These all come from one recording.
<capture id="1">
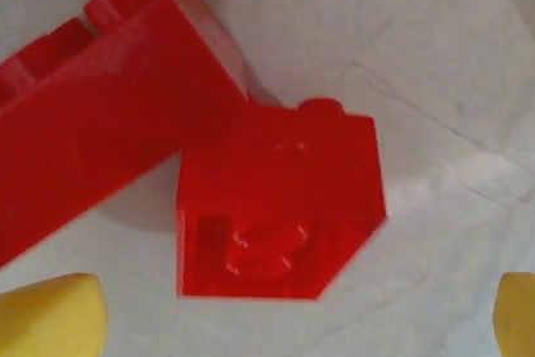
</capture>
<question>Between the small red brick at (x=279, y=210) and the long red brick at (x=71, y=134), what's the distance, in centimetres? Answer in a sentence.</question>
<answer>The distance separating the small red brick at (x=279, y=210) and the long red brick at (x=71, y=134) is roughly 3.1 cm.</answer>
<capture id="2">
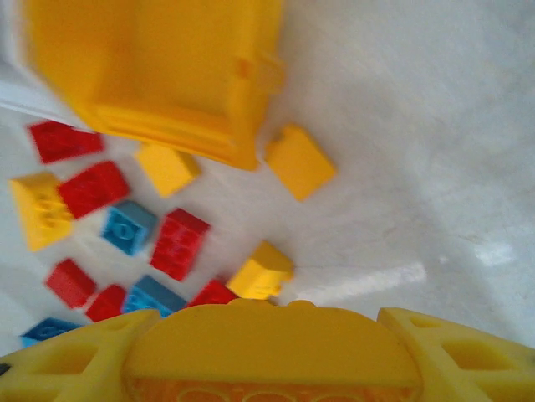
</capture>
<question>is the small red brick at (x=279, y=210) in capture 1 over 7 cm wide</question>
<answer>No</answer>
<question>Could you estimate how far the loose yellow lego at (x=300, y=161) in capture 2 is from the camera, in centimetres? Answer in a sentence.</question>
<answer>Looking through the camera, the loose yellow lego at (x=300, y=161) in capture 2 is about 20.6 cm away.</answer>
